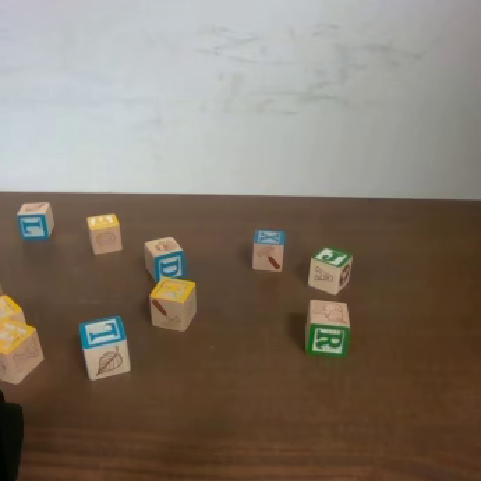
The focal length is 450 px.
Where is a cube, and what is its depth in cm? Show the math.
Position in the image: (102, 333)
Edges: (99, 319), (111, 375)
Span in the image = sqrt((111 - 99)**2 + (375 - 319)**2) = 57 px
Physical span ~ 4.1 cm
Depth = focal length * physical span / span in the image = 450 * 4.1 / 57 = 32.4 cm
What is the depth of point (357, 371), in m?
0.340
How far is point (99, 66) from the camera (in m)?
0.546
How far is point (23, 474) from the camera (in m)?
0.262
